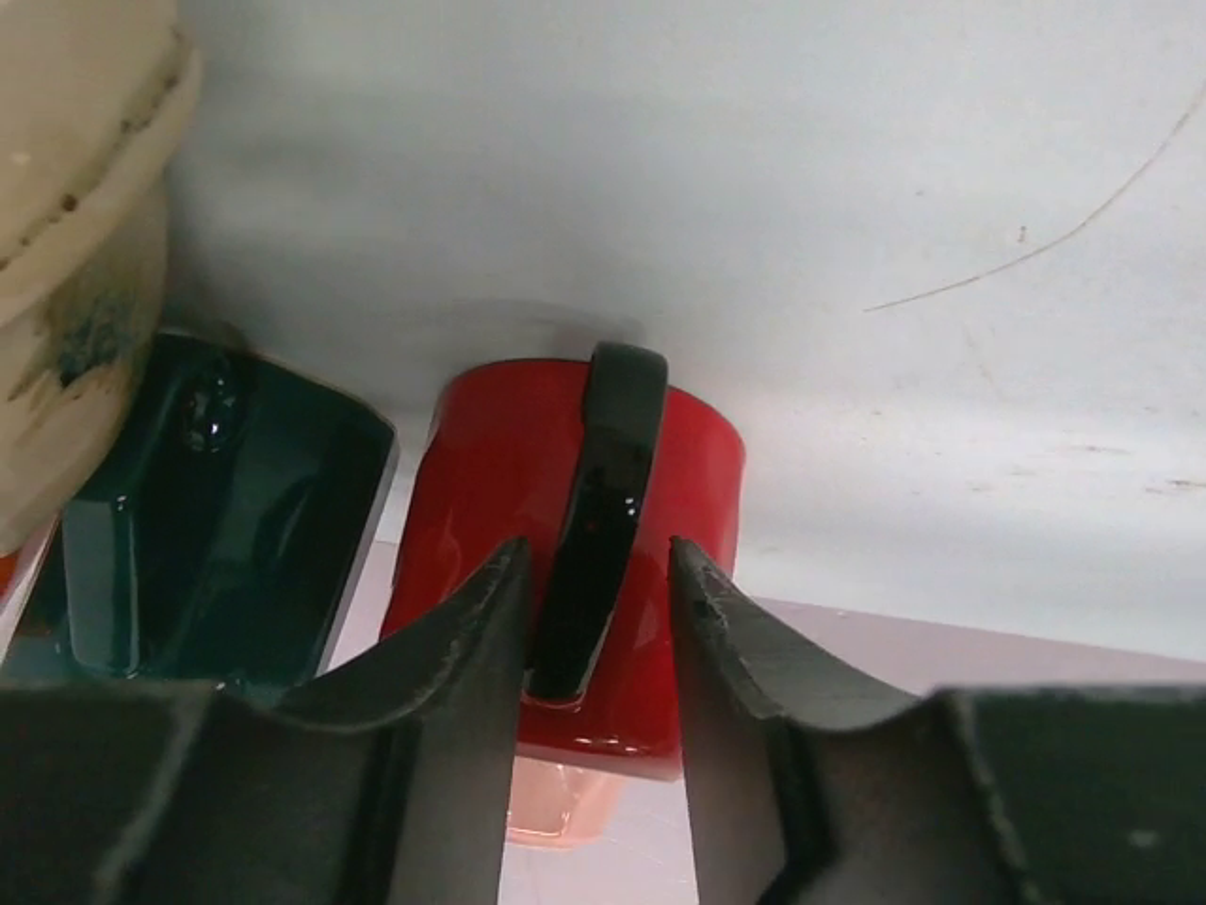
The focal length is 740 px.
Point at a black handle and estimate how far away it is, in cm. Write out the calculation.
Pixel: (626, 385)
Endpoints: (562, 704), (635, 348)
Span in the image = √((635 - 562)² + (704 - 348)²) = 363 px
Physical span ≈ 6.7 cm
Distance from the camera = focal length · physical span / span in the image = 740 · 6.7 / 363 = 13.7 cm
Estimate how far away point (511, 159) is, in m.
0.12
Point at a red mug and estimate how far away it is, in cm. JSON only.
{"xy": [592, 460], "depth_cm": 13.1}
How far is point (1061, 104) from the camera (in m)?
0.09
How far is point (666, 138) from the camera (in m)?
0.11
